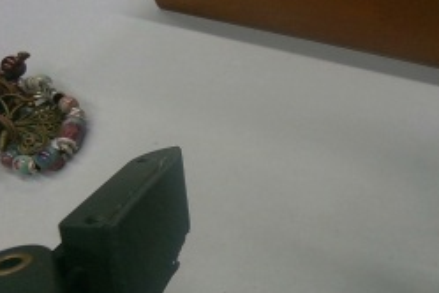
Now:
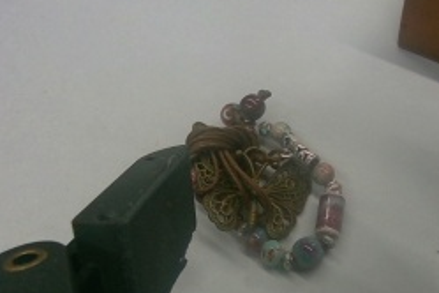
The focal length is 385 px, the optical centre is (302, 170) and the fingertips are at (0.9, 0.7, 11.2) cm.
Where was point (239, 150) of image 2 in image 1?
out of view
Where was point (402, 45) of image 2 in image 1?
[161, 5]
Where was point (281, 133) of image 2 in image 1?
[38, 82]
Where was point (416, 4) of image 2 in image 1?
out of view
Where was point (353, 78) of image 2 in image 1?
[117, 37]
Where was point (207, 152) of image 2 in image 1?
out of view
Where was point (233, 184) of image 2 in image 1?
out of view
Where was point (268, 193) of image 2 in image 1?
[21, 123]
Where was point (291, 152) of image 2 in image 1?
[44, 94]
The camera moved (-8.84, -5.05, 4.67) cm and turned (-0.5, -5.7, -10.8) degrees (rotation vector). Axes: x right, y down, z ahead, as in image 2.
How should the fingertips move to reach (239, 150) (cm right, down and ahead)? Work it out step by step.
Match in image 1: out of view, so can't triangulate
Depth by eye ≈ 13.2 cm
Right of the camera = (x - centre x) * depth / focal length = (239 - 302) * 13.2 / 385 = -2.2 cm
Down from the camera = (y - centre y) * depth / focal length = (150 - 170) * 13.2 / 385 = -0.7 cm
Offset = (right, down, depth) - fingertips = (-2.2, -0.7, 13.2) - (0.9, 0.7, 11.2) = (-3.1, -1.4, 2.0) cm
Between the fingers? no
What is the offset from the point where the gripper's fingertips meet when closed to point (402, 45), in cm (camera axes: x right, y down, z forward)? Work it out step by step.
Match in image 1: (161, 5)
Lens distortion: small
Corrected for the turn = (161, 5) rotated by (0.5, 5.7, 10.8) degrees = (235, -14)
Parallax in x = 235 - 402 = -167 px
Pixels from centre = 235 - 302 = -67 px
Depth = (focal length * move right - pixels from centre * move ahead) / parallax = (385 * (-8.84) - (-67) * 4.67) / (-167) = (-3403.4 - (-312.89)) / (-167) = -3090.51 / (-167) = 18.5 cm
Right of the camera = (x - centre x) * depth / focal length = (402 - 302) * 18.5 / 385 = 4.8 cm
Down from the camera = (y - centre y) * depth / focal length = (45 - 170) * 18.5 / 385 = -6.0 cm
Offset = (right, down, depth) - fingertips = (4.8, -6.0, 18.5) - (0.9, 0.7, 11.2) = (3.9, -6.7, 7.3) cm
Between the fingers? no
